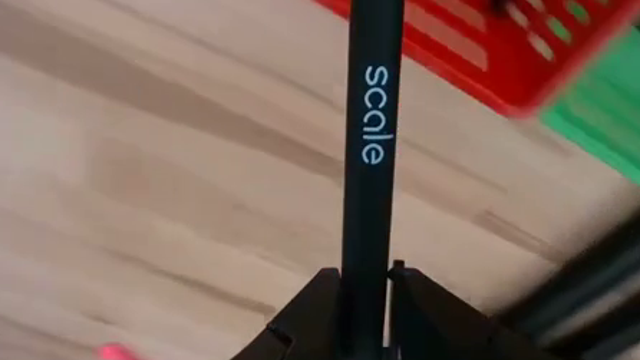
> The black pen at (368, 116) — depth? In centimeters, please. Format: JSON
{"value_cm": 8.7}
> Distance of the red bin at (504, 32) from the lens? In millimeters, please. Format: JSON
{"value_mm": 169}
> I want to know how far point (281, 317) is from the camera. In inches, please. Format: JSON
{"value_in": 3.0}
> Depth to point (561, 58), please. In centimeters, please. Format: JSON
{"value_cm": 14.3}
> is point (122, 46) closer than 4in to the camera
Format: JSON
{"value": false}
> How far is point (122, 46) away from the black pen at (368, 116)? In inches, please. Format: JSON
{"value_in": 6.6}
